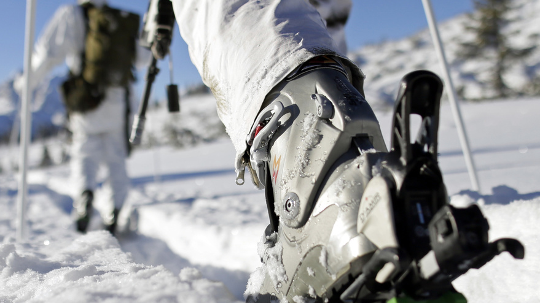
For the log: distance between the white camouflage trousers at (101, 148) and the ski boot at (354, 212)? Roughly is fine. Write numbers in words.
two hundred twenty-six centimetres

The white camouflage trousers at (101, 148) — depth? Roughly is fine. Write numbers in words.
two hundred sixty-four centimetres

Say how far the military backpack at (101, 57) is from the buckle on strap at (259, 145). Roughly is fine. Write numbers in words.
two hundred five centimetres

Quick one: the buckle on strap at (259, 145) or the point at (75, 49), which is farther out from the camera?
the point at (75, 49)

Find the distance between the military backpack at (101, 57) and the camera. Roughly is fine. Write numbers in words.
two hundred fifty-four centimetres

